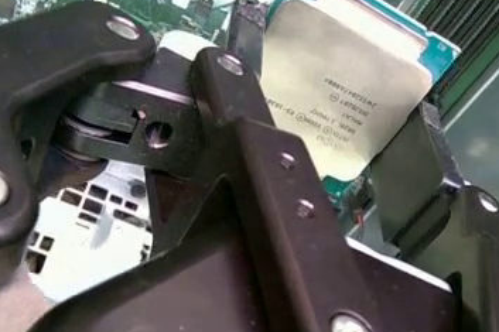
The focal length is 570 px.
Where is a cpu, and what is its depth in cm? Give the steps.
Pixel: (351, 61)
Edges: (265, 34), (403, 120)
Span in pixels = sqrt((403 - 265)**2 + (120 - 34)**2) = 163 px
True span ~ 3.9 cm
Distance = focal length * true span / span in pixels = 570 * 3.9 / 163 = 13.6 cm
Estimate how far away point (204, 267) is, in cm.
6.8
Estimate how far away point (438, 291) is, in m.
0.09
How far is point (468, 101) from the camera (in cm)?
28.6
